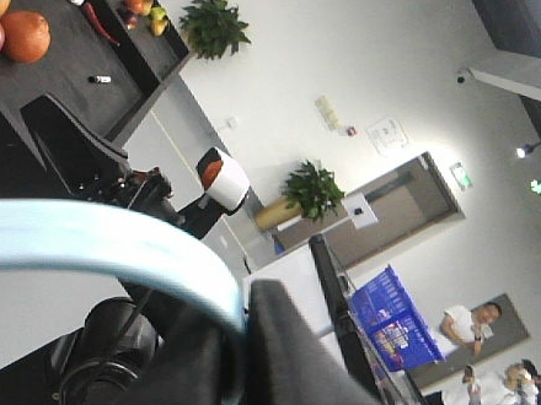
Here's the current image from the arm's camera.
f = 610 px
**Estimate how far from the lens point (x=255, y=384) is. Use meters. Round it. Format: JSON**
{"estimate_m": 0.10}

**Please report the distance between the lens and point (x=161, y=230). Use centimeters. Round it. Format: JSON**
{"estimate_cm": 11}

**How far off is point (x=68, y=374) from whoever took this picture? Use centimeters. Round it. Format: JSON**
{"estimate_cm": 43}

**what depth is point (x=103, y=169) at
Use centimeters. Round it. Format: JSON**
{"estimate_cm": 42}

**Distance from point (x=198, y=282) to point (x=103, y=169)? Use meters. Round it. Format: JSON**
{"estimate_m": 0.34}

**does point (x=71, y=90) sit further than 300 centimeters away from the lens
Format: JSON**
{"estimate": false}

